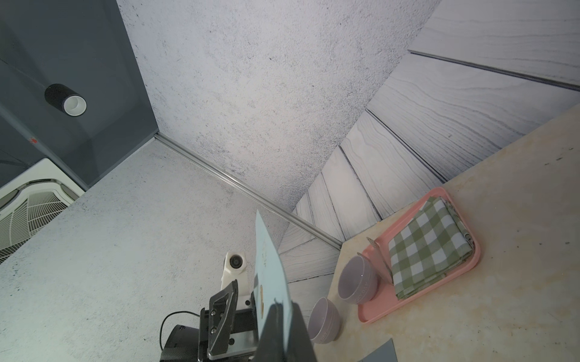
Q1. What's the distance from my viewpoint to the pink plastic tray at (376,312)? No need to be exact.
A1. Maybe 45 cm.

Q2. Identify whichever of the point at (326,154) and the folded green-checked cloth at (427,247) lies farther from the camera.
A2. My answer is the point at (326,154).

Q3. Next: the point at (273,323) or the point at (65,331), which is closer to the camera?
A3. The point at (273,323), it seems.

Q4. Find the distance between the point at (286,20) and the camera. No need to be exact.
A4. Close to 49 cm.

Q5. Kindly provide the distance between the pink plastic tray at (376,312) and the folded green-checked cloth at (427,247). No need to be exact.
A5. The distance is about 17 cm.

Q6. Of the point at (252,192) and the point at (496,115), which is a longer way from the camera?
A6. I'd go with the point at (252,192).

